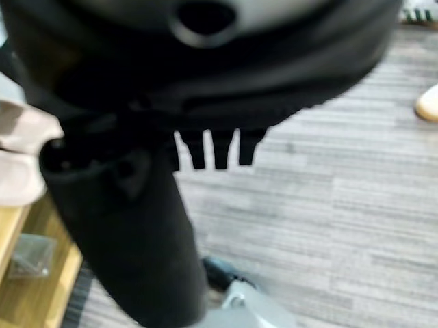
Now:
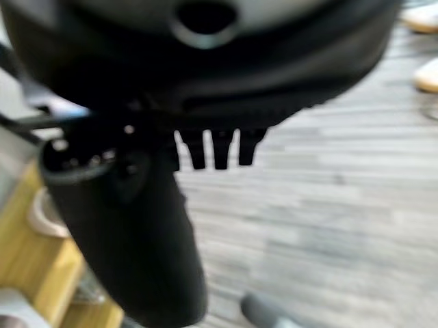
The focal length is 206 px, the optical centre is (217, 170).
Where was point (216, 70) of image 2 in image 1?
on the gripper
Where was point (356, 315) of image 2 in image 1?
[296, 267]
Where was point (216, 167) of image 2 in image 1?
on the gripper
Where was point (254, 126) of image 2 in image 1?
on the gripper
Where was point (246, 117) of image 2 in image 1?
on the gripper
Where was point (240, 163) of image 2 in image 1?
on the gripper
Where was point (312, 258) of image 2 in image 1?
[262, 221]
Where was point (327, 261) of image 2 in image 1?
[275, 223]
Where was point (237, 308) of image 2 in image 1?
hidden
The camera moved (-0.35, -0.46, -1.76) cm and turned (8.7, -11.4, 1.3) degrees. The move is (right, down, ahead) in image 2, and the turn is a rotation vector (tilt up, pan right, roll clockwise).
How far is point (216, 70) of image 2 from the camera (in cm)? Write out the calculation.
Match in image 1: it moves with the camera, so can't triangulate
Depth: about 5.0 cm
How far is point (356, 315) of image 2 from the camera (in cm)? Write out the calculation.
Match in image 1: (296, 267)
Lens distortion: small
Corrected for the turn = (296, 267) rotated by (-8.7, 11.4, -1.3) degrees = (362, 320)
Parallax in x = 362 - 356 = 6 px, too small to triangulate
Depth: about 45.1 cm
